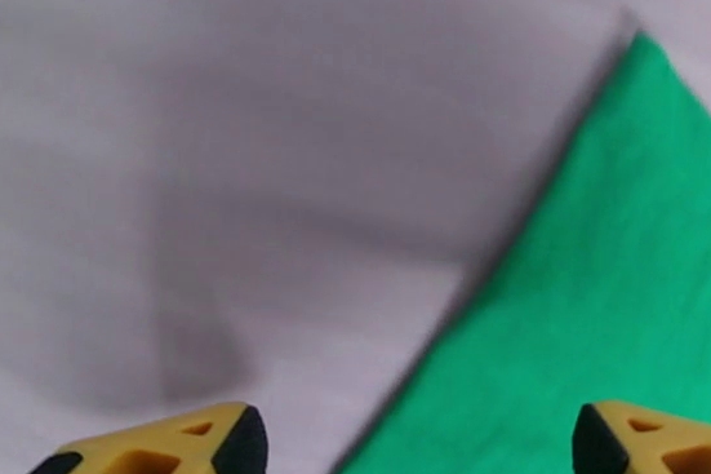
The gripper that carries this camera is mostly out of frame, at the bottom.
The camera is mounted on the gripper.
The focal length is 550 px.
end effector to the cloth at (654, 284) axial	4 centimeters
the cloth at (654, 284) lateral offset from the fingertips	Right by 6 centimeters
